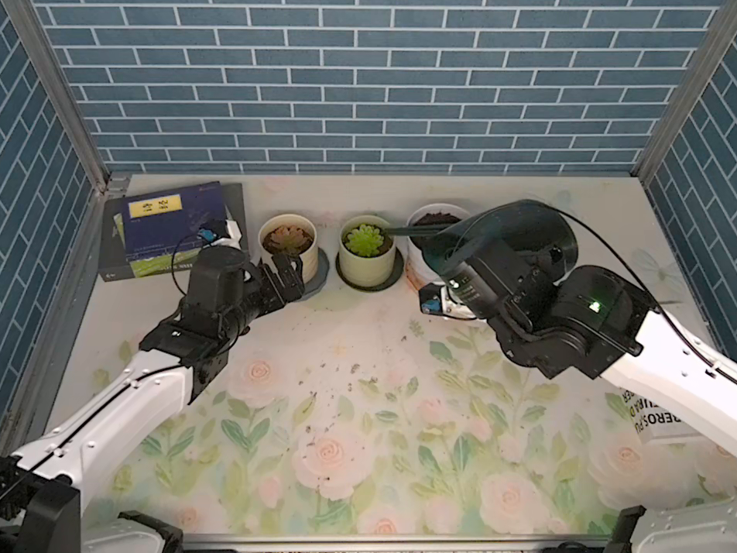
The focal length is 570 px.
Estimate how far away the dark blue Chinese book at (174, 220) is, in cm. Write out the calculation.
Edges: (124, 229), (225, 210)
True size: about 18.2 cm
Apparent size = sqrt((225 - 124)^2 + (229 - 210)^2) = 103 px
Depth = focal length * true size / apparent size = 570 * 18.2 / 103 = 100.7 cm
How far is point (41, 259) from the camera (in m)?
1.043
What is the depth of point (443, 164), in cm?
125.8
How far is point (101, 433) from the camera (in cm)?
48.7
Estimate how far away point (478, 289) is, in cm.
52.3
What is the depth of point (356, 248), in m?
1.006
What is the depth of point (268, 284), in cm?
76.1
